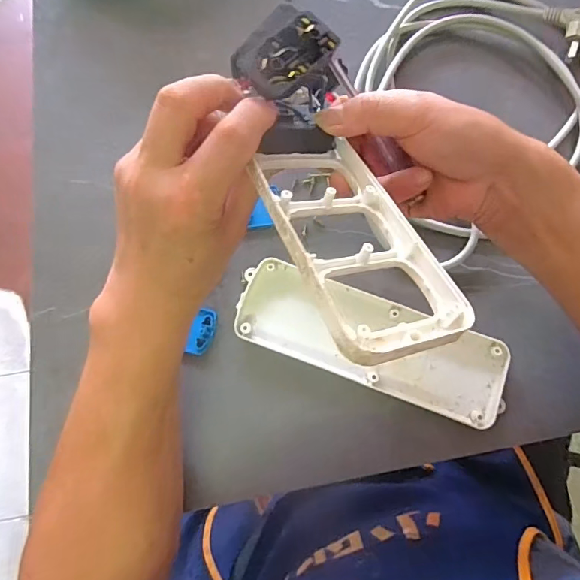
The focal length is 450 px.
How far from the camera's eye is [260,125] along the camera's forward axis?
22.7 centimetres

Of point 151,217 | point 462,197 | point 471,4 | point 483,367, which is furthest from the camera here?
point 471,4

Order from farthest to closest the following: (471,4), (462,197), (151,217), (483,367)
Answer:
(471,4)
(483,367)
(462,197)
(151,217)

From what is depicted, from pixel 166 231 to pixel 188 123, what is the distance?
56 millimetres

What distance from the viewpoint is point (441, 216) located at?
0.917ft

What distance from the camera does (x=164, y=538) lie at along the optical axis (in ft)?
1.00

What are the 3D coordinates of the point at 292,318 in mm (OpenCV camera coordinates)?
(4, 20, 363)

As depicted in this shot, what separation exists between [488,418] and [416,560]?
11.3cm

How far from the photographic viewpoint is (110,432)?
0.915 feet

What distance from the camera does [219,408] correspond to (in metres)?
0.36

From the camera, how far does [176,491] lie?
0.32 m

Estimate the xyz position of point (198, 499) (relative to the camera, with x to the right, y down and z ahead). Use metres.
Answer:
(-0.061, 0.144, 0.343)

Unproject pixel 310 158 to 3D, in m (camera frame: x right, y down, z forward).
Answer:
(0.013, -0.079, 0.260)

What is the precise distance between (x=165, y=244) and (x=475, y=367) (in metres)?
0.25

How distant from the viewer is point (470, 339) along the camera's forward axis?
350mm

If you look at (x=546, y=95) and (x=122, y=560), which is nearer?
(x=122, y=560)

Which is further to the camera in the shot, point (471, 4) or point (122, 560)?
point (471, 4)

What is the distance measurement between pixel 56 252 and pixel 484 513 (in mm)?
427

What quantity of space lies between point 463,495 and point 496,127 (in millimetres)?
345

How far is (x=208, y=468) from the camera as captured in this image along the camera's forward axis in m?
0.35

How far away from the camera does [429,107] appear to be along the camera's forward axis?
23.9 centimetres

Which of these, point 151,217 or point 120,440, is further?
point 120,440

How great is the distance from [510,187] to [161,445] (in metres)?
0.26
